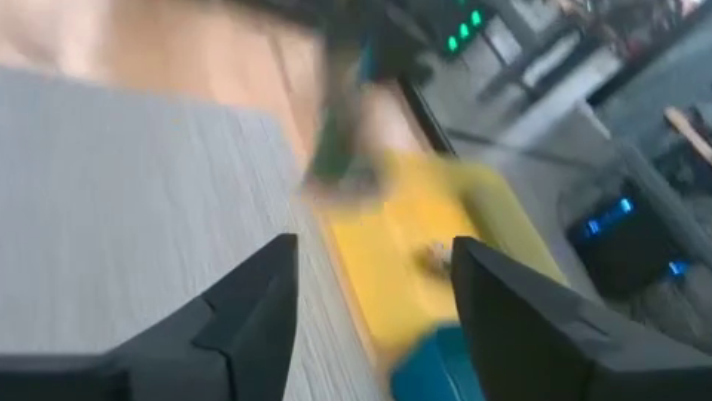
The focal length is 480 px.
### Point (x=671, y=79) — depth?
127.2 inches

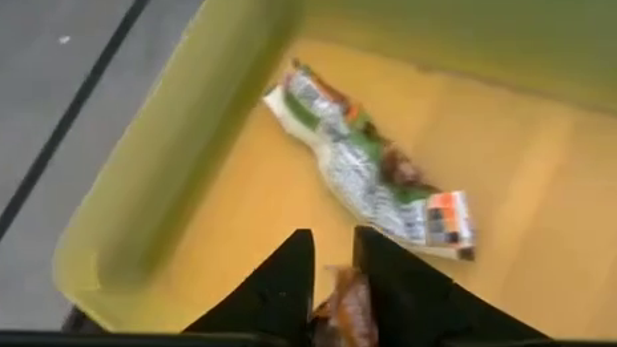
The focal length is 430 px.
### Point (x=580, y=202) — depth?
7.6 inches

